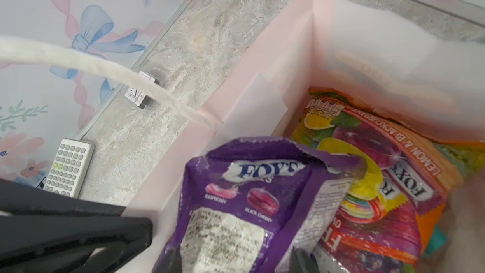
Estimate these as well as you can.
Give me the side offset to the purple snack packet seen at x=237, y=203, measured from the fingertips. Report lengths in cm. Digits only. Positive means right.

+0.2

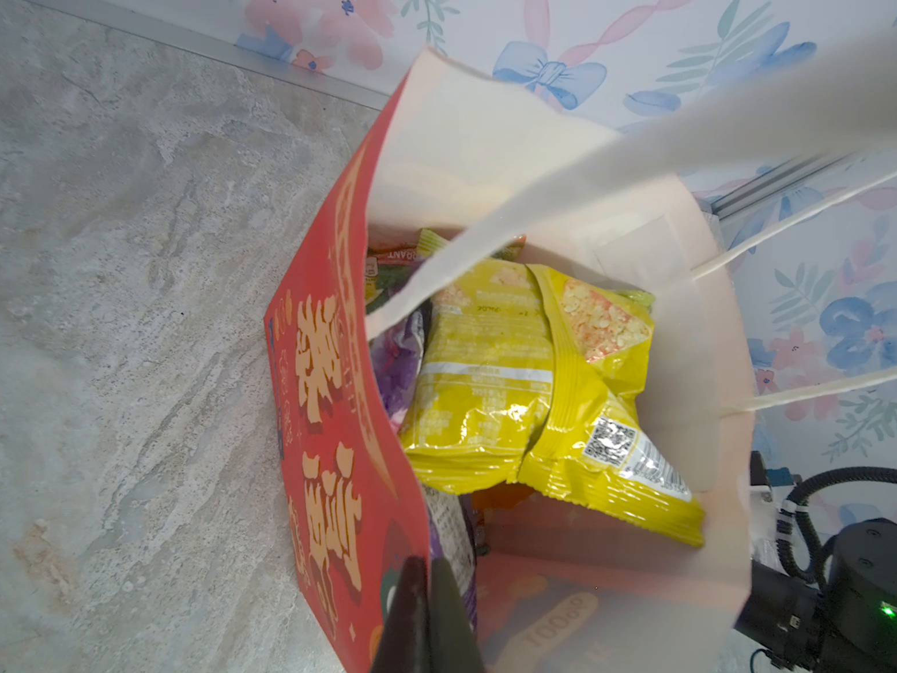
Give me the side offset to the yellow snack packet seen at x=534, y=395, measured from the fingertips. Report lengths in cm. Digits only. Count right as positive.

+4.3

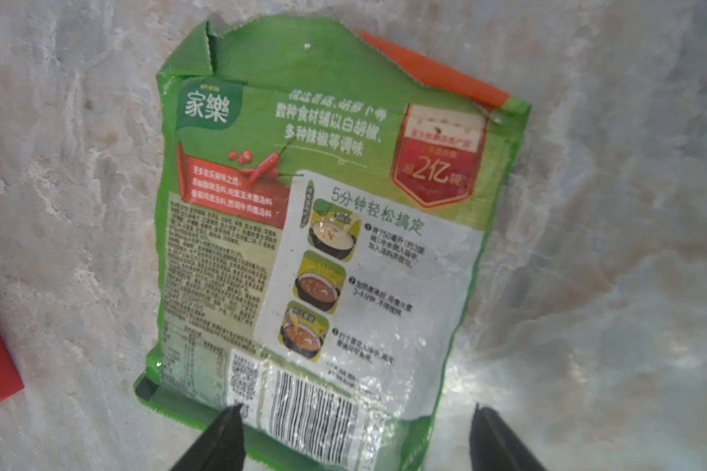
Give me the side offset to the green snack packet seen at x=315, y=248, measured from the fingertips. Report lengths in cm. Digits only. Use signs: + is right.

-1.2

